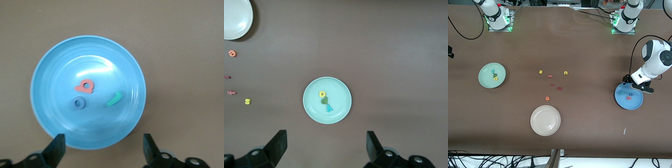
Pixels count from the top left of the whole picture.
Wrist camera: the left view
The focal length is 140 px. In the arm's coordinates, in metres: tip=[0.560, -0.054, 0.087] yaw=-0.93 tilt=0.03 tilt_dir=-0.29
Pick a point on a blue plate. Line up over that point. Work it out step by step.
Blue plate: pixel (52, 69)
Spot straight below the gripper: (106, 115)
Gap right in the picture ≈ -0.095 m
Gap up in the picture ≈ 0.086 m
Picture right, in the arm's axes = (cos(yaw), sin(yaw)) = (cos(-0.93), sin(-0.93)) = (0.598, -0.802)
Picture up, in the arm's axes = (-sin(yaw), cos(yaw)) = (0.802, 0.598)
Move = gap right × picture right + gap up × picture up = -0.095 × (0.598, -0.802) + 0.086 × (0.802, 0.598) = (0.012, 0.128) m
Goal = tip + move = (0.560, -0.054) + (0.012, 0.128) = (0.572, 0.074) m
Distance to move = √(0.012² + 0.128²) = 0.129 m
Lined up before the move (within 0.02 m)? 0.129 ≥ 0.02, so no
